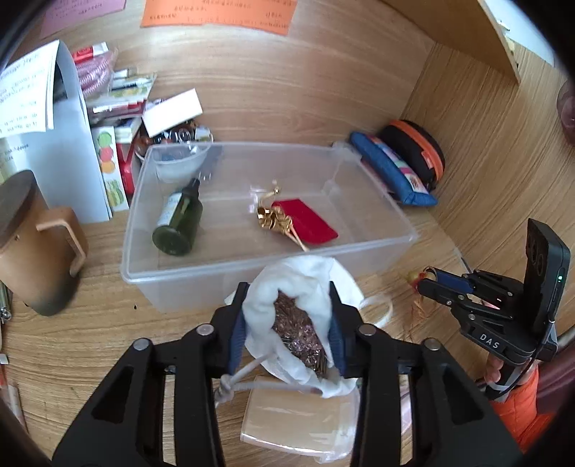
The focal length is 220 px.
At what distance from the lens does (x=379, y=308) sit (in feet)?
0.732

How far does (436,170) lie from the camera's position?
33.0 centimetres

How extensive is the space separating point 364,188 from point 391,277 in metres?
0.120

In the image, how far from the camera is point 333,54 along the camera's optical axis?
272 millimetres

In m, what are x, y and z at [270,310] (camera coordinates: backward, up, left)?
(-0.097, -0.036, 0.008)

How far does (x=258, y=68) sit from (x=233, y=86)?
0.155ft

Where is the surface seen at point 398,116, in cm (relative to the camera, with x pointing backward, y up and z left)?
(-41.5, 27.0, -25.8)

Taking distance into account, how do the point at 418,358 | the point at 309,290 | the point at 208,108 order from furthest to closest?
the point at 208,108
the point at 309,290
the point at 418,358

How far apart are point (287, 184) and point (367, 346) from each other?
257 millimetres

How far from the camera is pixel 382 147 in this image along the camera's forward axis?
1.222ft

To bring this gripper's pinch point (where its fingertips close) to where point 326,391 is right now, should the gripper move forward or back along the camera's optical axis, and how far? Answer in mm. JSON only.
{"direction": "back", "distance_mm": 39}

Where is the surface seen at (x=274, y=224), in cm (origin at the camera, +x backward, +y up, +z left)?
(-22.6, 0.8, 1.3)

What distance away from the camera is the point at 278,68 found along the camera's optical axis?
26.9cm

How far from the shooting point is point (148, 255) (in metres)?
0.158

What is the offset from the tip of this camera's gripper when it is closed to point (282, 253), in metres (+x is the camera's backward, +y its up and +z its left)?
(-0.109, 0.012, 0.005)

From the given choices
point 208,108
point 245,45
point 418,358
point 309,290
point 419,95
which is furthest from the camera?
point 419,95

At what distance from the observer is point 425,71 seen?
1.027 feet

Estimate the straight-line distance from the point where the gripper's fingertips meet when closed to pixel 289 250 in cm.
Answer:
11.4

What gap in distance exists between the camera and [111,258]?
0.175 m

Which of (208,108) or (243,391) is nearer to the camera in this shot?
(243,391)

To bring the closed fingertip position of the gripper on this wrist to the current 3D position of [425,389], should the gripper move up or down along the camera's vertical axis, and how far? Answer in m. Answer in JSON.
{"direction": "down", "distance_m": 0.017}

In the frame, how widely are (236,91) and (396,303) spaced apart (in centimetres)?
36.6

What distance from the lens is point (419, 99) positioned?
14.00 inches

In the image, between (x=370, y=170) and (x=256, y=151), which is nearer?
(x=256, y=151)

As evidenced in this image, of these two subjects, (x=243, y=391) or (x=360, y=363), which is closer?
(x=360, y=363)

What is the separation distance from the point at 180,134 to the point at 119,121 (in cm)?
8.4

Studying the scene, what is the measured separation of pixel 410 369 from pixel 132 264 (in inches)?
6.28
